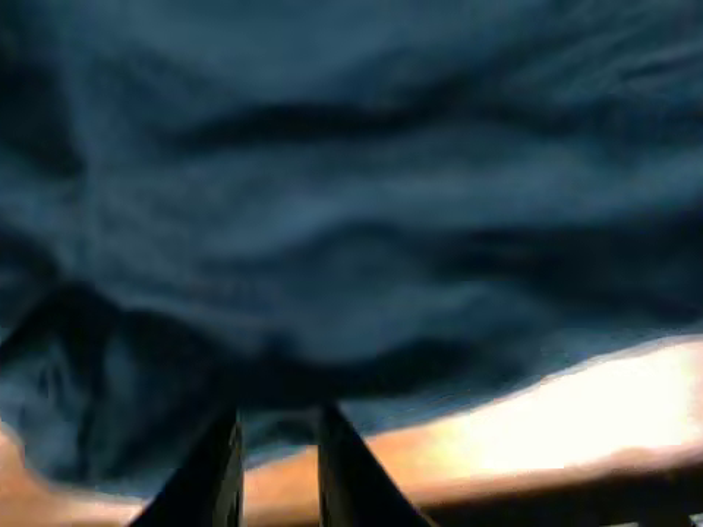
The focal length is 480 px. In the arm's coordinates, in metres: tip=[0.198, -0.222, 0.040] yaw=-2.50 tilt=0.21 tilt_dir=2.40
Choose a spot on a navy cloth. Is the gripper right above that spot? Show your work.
Navy cloth: pixel (298, 205)
Spot straight below the gripper: (275, 274)
Gap right in the picture ≈ 0.006 m
Gap up in the picture ≈ 0.022 m
Picture right, in the arm's axes = (cos(yaw), sin(yaw)) = (cos(-2.50), sin(-2.50)) = (-0.801, -0.598)
Picture up, in the arm's axes = (-sin(yaw), cos(yaw)) = (0.598, -0.801)
Move = gap right * picture right + gap up * picture up = 0.006 * (-0.801, -0.598) + 0.022 * (0.598, -0.801) = (0.008, -0.021) m
Target = tip + move = (0.198, -0.222) + (0.008, -0.021) = (0.206, -0.243) m
Distance to move = sqrt(0.008^2 + (-0.021)^2) = 0.022 m
Lined up (within 0.02 m)? 0.022 >= 0.02, so no
